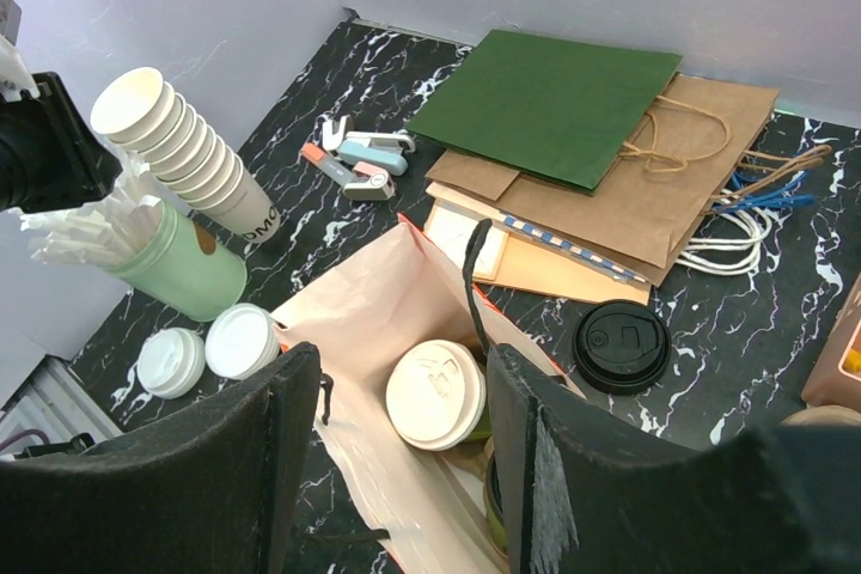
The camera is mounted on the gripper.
Need depth of the round black plastic lid from the camera. Use inches. Number only.
18.8

More than 2.7 inches wide: is that true of the round black plastic lid? Reply YES or NO.
YES

